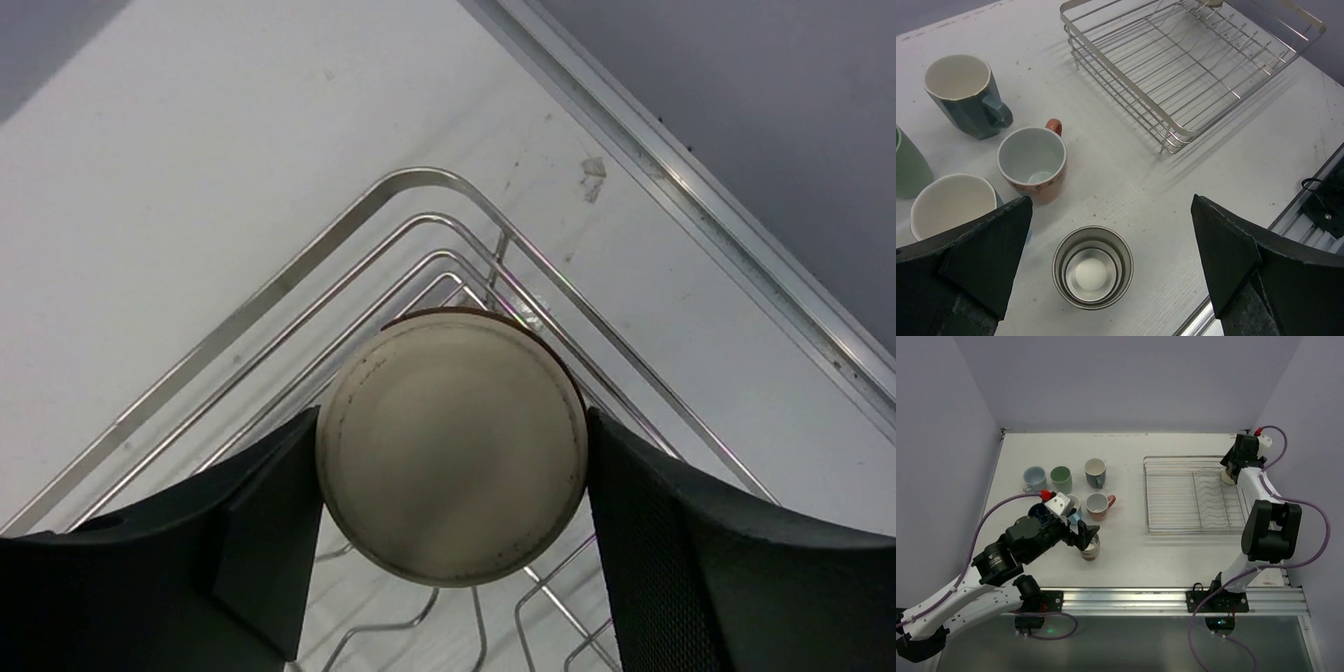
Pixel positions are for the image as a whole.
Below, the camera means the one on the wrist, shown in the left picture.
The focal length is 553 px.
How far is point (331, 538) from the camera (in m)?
0.271
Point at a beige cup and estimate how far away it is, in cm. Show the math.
Location: (451, 467)
Opposite edges: (451, 308), (451, 587)
Apparent size = 587 - 308 = 279 px
True size ≈ 6.2 cm
Distance = focal length * true size / apparent size = 553 * 6.2 / 279 = 12.3 cm
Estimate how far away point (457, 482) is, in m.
0.122
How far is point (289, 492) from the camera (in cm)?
10.7
